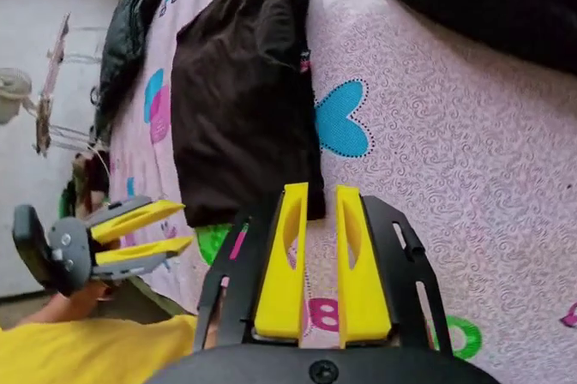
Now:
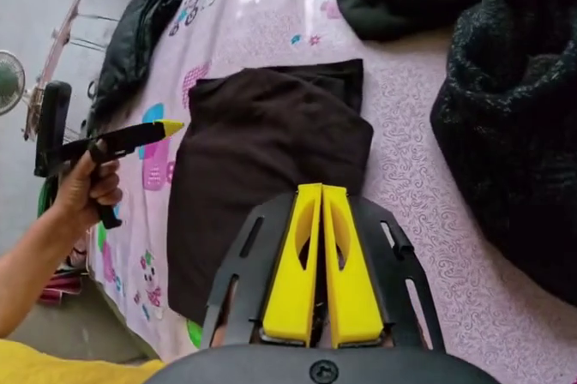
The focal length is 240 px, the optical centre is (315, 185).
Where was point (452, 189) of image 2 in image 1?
[397, 9]
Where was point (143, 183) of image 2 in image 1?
[152, 139]
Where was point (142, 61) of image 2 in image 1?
[138, 43]
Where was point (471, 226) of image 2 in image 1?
[422, 28]
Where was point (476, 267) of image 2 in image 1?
[440, 58]
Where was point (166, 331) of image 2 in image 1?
[185, 272]
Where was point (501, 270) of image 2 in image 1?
[466, 54]
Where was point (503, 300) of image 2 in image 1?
[480, 81]
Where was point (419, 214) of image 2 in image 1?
[376, 35]
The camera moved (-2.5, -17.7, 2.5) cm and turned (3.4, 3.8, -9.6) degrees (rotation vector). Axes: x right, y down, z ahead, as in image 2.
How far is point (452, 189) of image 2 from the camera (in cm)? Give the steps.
Match in image 1: (397, 9)
Lens distortion: too large to triangulate
Depth ≈ 21.9 cm
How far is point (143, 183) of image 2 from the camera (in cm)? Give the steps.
Match in image 1: (152, 139)
Lens distortion: too large to triangulate
Depth ≈ 57.0 cm
